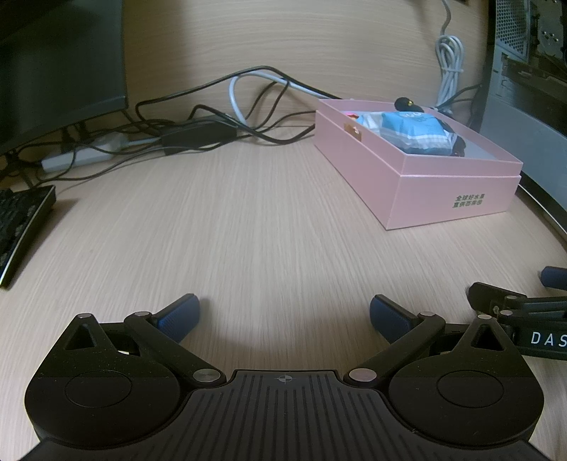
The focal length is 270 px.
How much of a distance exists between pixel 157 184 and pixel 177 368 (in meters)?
0.250

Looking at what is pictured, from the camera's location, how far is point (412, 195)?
0.600 ft

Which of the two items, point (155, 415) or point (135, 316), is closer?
point (155, 415)

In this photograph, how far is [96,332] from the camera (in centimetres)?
6.9

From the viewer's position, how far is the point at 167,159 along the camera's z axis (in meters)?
0.321

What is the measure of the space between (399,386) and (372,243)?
0.150m

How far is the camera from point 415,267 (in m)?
0.173

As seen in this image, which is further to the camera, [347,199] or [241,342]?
[347,199]

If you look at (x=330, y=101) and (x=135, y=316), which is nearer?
(x=135, y=316)

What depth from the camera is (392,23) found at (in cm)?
29.8

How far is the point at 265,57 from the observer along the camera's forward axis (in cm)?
33.6

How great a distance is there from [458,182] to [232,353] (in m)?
0.211

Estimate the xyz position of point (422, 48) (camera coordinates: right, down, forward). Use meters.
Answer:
(0.235, -0.307, 0.320)

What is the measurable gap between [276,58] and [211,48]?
10.2cm

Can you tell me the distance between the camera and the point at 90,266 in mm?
168

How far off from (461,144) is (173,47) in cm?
42.3

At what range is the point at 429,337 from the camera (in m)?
0.075

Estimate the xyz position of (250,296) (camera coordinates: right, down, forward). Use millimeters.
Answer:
(-20, 40, 155)

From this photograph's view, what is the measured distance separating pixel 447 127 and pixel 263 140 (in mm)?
244

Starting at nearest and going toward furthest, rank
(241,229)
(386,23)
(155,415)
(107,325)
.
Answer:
(155,415) < (107,325) < (241,229) < (386,23)

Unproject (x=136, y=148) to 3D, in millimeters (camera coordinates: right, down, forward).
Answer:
(-229, -127, 351)

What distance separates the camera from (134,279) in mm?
162

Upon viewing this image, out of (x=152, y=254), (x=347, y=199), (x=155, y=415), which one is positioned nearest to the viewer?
(x=155, y=415)
